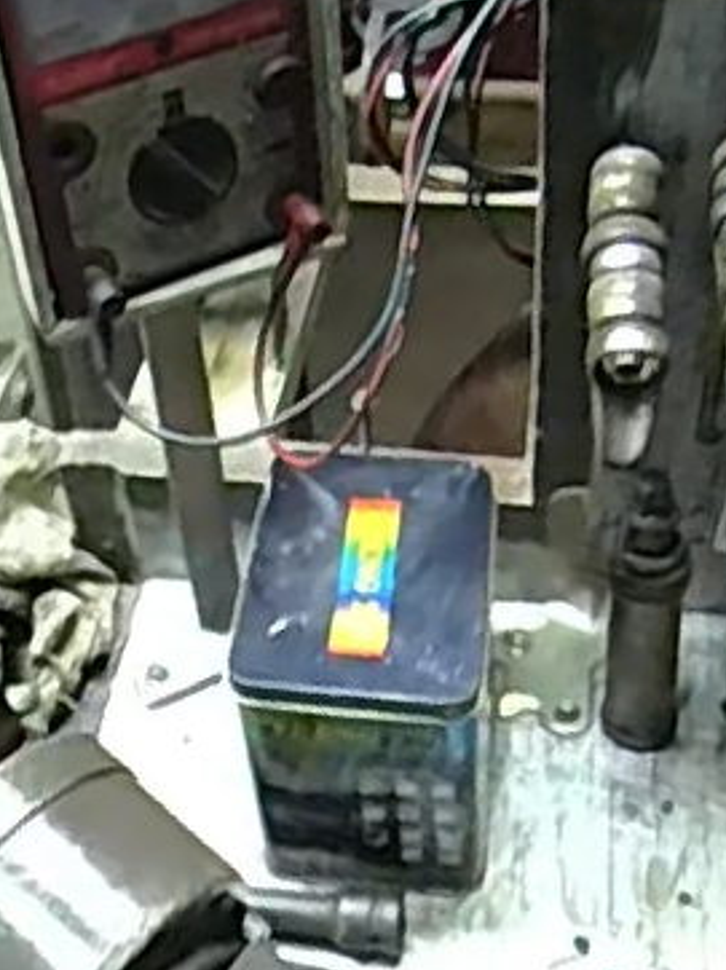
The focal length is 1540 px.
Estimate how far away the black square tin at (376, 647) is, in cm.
62.7
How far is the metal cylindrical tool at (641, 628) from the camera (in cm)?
62.9
